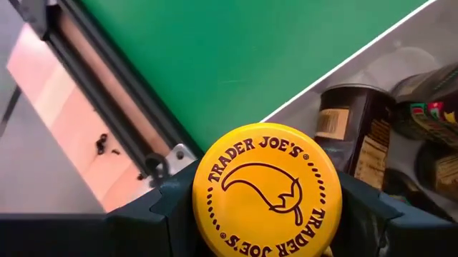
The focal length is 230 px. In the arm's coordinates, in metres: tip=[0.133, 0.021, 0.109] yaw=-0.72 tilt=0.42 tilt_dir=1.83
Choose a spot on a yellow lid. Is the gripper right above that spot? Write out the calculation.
Yellow lid: at (266, 192)
Going straight down, the gripper lands at: (286, 136)
Offset right in the picture ≈ 0.014 m (measured in the arm's xy plane; from this camera angle, the point appears left of the landing spot)
Offset up in the picture ≈ 0.005 m (measured in the arm's xy plane; from this camera angle, the point appears below the landing spot)
Picture right, in the arm's axes = (cos(yaw), sin(yaw)) = (cos(-0.72), sin(-0.72)) = (0.752, -0.659)
Picture up, in the arm's axes = (-sin(yaw), cos(yaw)) = (0.659, 0.752)
Move = offset right × picture right + offset up × picture up = 0.014 × (0.752, -0.659) + 0.005 × (0.659, 0.752) = (0.014, -0.005) m
New position = tip + move = (0.133, 0.021) + (0.014, -0.005) = (0.147, 0.016) m
Length of the move = √(0.014² + (-0.005)²) = 0.015 m
Lined up (within 0.02 m)? 0.015 < 0.02, so yes
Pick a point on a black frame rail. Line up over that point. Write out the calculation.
Black frame rail: at (105, 94)
Going straight down, the gripper lands at: (286, 136)
Offset right in the picture ≈ -0.213 m
Offset up in the picture ≈ 0.044 m
Picture right, in the arm's axes = (cos(yaw), sin(yaw)) = (cos(-0.72), sin(-0.72)) = (0.752, -0.659)
Picture up, in the arm's axes = (-sin(yaw), cos(yaw)) = (0.659, 0.752)
Move = offset right × picture right + offset up × picture up = -0.213 × (0.752, -0.659) + 0.044 × (0.659, 0.752) = (-0.131, 0.173) m
New position = tip + move = (0.133, 0.021) + (-0.131, 0.173) = (0.002, 0.194) m
Length of the move = √((-0.131)² + 0.173²) = 0.217 m
Lined up before moving (within 0.02 m)? 0.217 ≥ 0.02, so no
